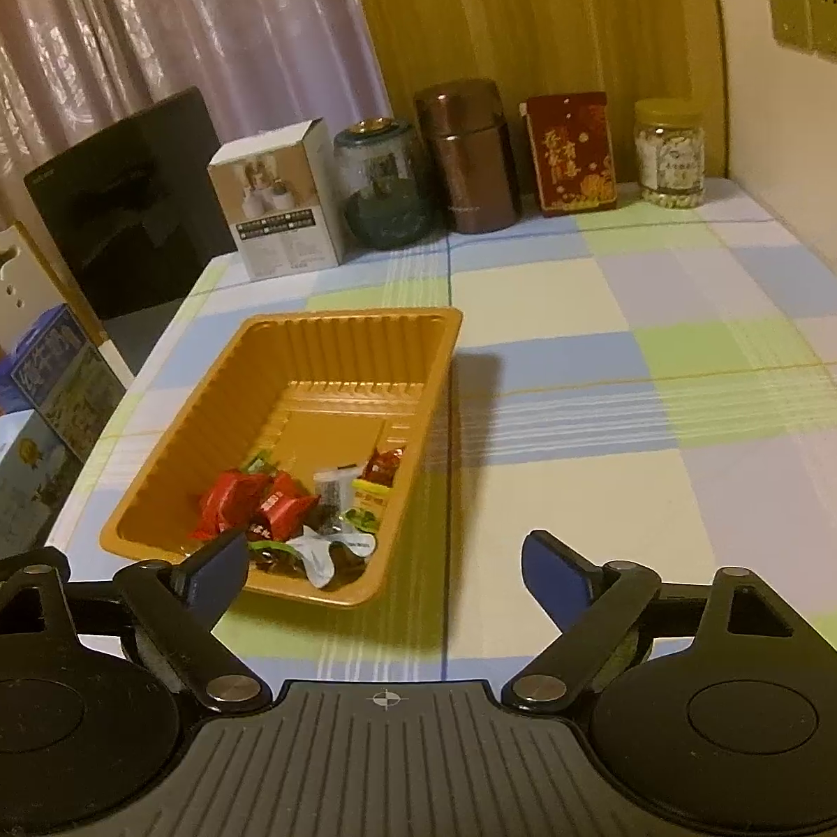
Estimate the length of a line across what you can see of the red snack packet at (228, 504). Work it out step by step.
Physical size ≈ 3.7 cm
Edges: (206, 494), (252, 516)
Size in pixels = √((252 - 206)² + (516 - 494)²) = 51 px
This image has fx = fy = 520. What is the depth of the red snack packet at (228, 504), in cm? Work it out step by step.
Distance = focal length × physical size / size in pixels = 520 × 3.7 / 51 = 37.7 cm
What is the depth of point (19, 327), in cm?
119.9
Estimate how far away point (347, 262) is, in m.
0.674
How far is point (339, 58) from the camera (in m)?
1.232
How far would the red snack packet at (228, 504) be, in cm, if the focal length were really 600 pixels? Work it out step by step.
Distance = focal length × physical size / size in pixels = 600 × 3.7 / 51 = 43.5 cm
